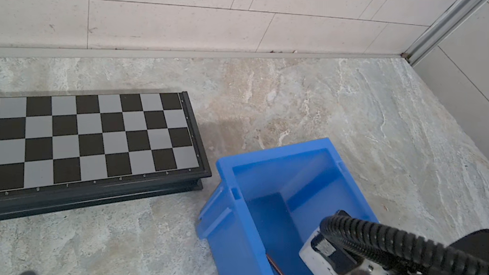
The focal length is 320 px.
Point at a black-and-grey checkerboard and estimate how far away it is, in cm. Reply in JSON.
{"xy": [64, 139], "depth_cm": 35.5}
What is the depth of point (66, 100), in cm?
38.4
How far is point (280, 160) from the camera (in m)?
0.346
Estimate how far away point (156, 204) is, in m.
0.378
